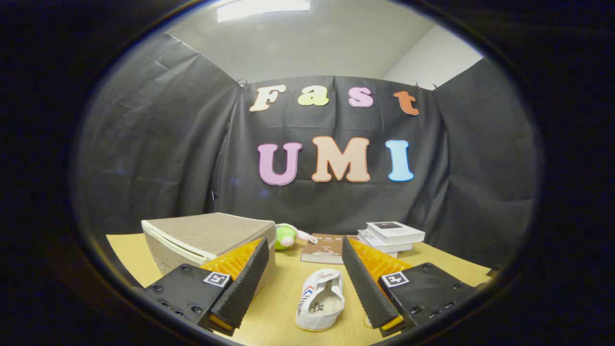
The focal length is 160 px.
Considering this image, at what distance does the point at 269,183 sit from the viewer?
1016 mm

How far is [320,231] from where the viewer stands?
38.06 inches

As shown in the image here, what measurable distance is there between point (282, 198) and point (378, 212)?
0.629 meters

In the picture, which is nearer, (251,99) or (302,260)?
(302,260)

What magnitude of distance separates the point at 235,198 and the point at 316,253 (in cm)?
79.2

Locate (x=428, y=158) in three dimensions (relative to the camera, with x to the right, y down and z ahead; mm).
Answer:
(833, -170, 882)

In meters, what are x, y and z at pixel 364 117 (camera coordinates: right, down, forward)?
(0.375, -0.500, 0.990)

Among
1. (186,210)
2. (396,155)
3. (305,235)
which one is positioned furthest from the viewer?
(396,155)

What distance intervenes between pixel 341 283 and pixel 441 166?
44.95 inches

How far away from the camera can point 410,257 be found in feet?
1.403

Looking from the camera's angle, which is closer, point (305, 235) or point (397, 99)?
point (305, 235)

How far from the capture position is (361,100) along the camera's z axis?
1000mm

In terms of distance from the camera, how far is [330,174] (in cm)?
98.0

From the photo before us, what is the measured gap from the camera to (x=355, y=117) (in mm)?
996

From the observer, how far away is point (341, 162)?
977 millimetres

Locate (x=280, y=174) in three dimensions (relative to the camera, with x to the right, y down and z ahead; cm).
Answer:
(-19.8, -3.4, 101.0)

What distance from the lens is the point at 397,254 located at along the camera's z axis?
47.5 cm

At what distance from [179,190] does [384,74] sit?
1.912m

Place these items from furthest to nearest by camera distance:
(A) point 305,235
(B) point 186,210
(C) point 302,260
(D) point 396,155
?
(D) point 396,155, (B) point 186,210, (A) point 305,235, (C) point 302,260

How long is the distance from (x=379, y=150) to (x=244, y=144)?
36.75 inches

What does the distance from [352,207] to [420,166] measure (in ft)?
1.926

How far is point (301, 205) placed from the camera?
3.241 feet

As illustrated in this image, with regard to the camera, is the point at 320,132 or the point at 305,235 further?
the point at 320,132
